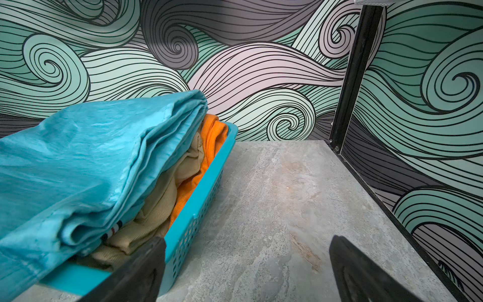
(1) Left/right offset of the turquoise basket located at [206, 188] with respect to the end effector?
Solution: Left: 4.0 cm.
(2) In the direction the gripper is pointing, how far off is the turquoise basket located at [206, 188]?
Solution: Approximately 8.7 cm.
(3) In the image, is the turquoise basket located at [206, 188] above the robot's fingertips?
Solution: Yes.
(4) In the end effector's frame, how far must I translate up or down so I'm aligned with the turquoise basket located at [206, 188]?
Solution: Down: 3.1 cm.
